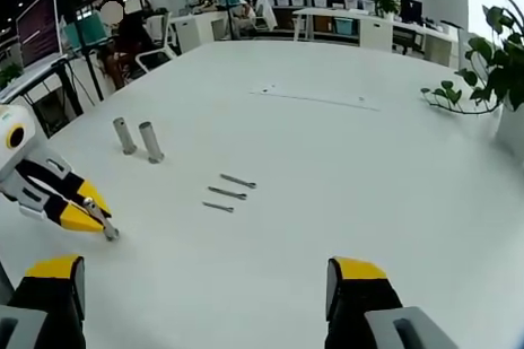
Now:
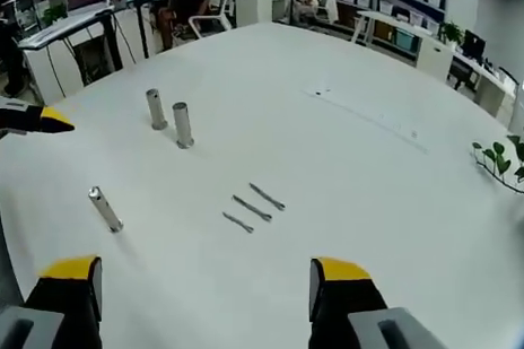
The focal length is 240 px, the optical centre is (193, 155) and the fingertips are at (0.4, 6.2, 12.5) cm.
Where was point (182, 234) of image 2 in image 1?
[171, 228]
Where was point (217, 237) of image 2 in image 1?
[200, 224]
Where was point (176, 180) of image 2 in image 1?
[155, 188]
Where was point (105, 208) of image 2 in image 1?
[100, 217]
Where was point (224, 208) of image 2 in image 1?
[202, 198]
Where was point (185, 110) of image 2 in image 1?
[150, 128]
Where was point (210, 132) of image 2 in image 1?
[176, 147]
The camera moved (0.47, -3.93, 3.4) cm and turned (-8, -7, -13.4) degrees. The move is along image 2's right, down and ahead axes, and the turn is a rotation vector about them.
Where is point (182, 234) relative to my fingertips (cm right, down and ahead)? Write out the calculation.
In image 1: (171, 228)
Lens distortion: small
With the camera's turn undone = (171, 228) rotated by (8, 7, 13.4) degrees = (189, 189)
Disparity in y = 189 - 234 = -45 px
Pixels from centre = 189 - 155 = 34 px
Depth = (focal length * move down - pixels from centre * move ahead) / disparity = (240 * (-3.93) - 34 * 3.4) / (-45) = (-943.2 - 115.6) / (-45) = -1058.8 / (-45) = 23.5 cm
Right of the camera ~ -1.1 cm
Down from the camera ~ 8.1 cm
Offset = (right, down, depth) - fingertips = (-1.1, 8.1, 23.5) - (0.4, 6.2, 12.5) = (-1.5, 1.9, 11.0) cm
Between the fingers? no
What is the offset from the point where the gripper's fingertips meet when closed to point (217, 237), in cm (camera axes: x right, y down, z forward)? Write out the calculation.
In image 1: (200, 224)
Lens distortion: small
With the camera's turn undone = (200, 224) rotated by (8, 7, 13.4) degrees = (217, 193)
Disparity in y = 193 - 237 = -44 px
Pixels from centre = 193 - 155 = 38 px
Depth = (focal length * move down - pixels from centre * move ahead) / disparity = (240 * (-3.93) - 38 * 3.4) / (-44) = (-943.2 - 129.2) / (-44) = -1072.4 / (-44) = 24.4 cm
Right of the camera ~ 2.6 cm
Down from the camera ~ 8.6 cm
Offset = (right, down, depth) - fingertips = (2.6, 8.6, 24.4) - (0.4, 6.2, 12.5) = (2.2, 2.4, 11.9) cm
Between the fingers? no
